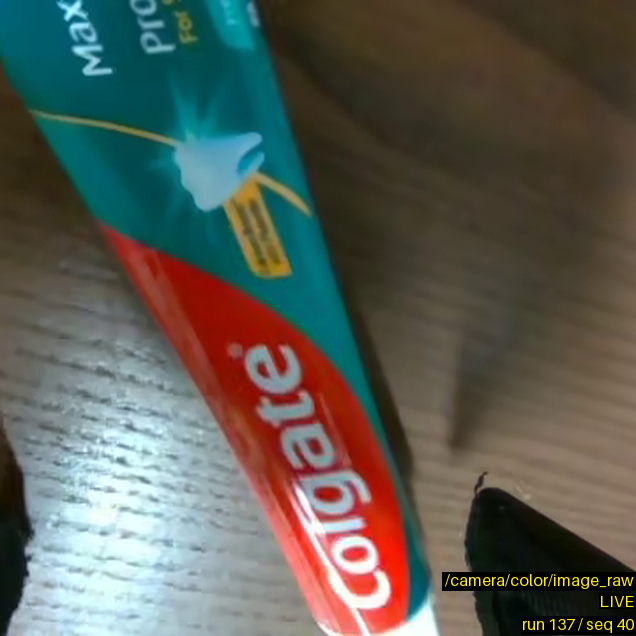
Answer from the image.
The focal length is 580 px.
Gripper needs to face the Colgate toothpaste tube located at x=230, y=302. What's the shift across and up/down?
right by 0.1cm / up by 4.3cm
